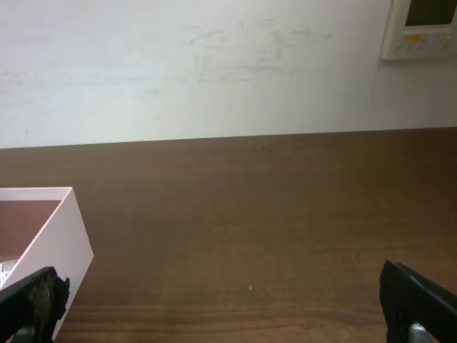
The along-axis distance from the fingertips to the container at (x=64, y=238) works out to 16 centimetres.
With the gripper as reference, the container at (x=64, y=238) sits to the left.
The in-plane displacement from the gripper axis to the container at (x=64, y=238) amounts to 13 centimetres left and 10 centimetres down.
